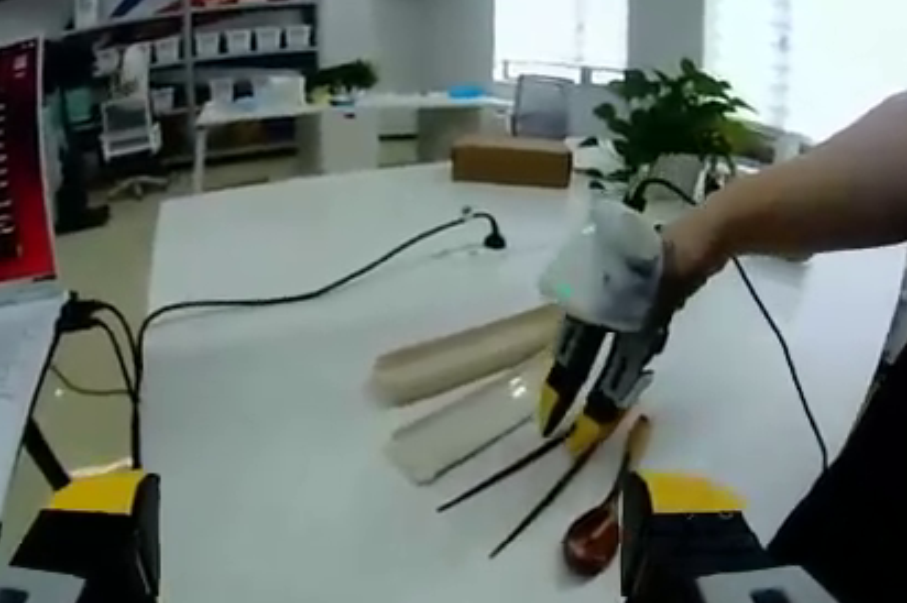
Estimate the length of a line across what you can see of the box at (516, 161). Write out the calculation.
True size ~ 30.1 cm
Endpoints: (451, 158), (570, 165)
Size in the image = sqrt((570 - 451)**2 + (165 - 158)**2) = 119 px
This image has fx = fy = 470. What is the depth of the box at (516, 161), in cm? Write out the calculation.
Distance = focal length * true size / size in the image = 470 * 30.1 / 119 = 118.9 cm
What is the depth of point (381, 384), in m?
0.439
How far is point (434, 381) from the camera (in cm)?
43.4
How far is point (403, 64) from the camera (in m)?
5.605
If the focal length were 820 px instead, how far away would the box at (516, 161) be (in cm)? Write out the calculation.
Distance = focal length * true size / size in the image = 820 * 30.1 / 119 = 207.4 cm
